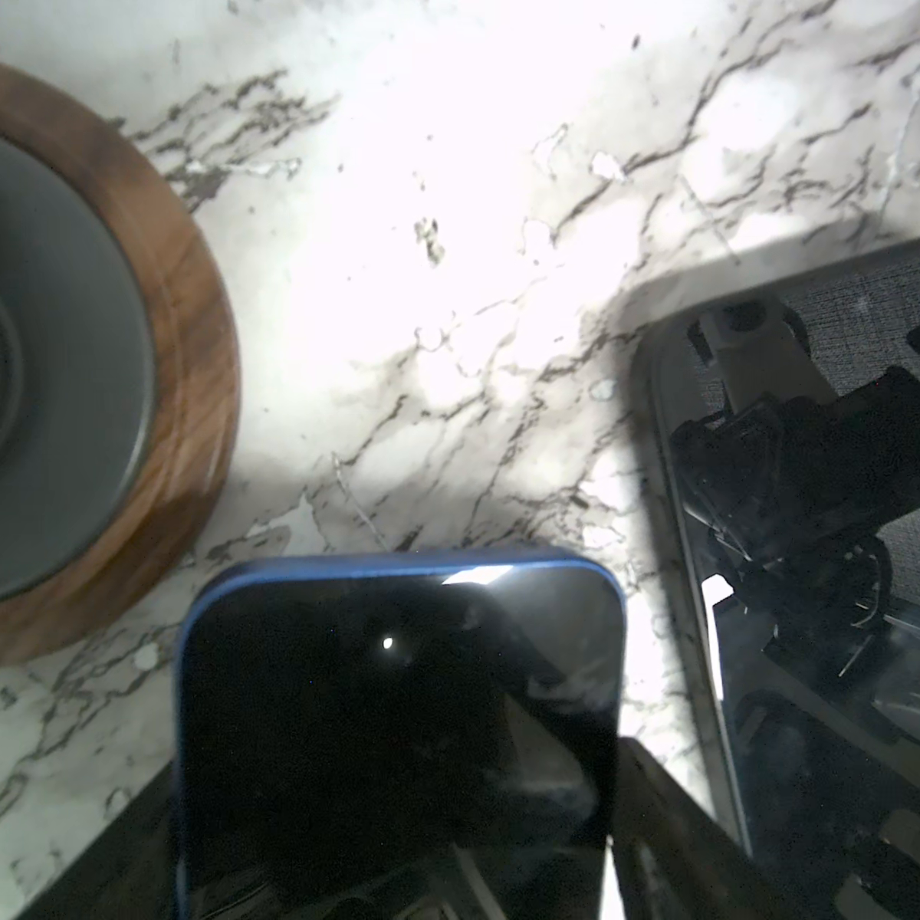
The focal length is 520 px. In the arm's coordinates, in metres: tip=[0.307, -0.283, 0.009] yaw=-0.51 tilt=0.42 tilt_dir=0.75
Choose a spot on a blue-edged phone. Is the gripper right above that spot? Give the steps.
Blue-edged phone: pixel (399, 694)
Going straight down, the gripper lands at: (403, 760)
Gap right in the image: about -0.004 m
Gap up in the image: about 0.021 m
Image right, in the arm's axes = (cos(yaw), sin(yaw)) = (cos(-0.51), sin(-0.51)) = (0.873, -0.488)
Image up, in the arm's axes = (-sin(yaw), cos(yaw)) = (0.488, 0.873)
Move = gap right * image right + gap up * image up = -0.004 * (0.873, -0.488) + 0.021 * (0.488, 0.873) = (0.007, 0.020) m
Goal = tip + move = (0.307, -0.283) + (0.007, 0.020) = (0.314, -0.263) m
Length of the move = sqrt(0.007^2 + 0.020^2) = 0.021 m
Lined up (within 0.02 m)? 0.021 >= 0.02, so no
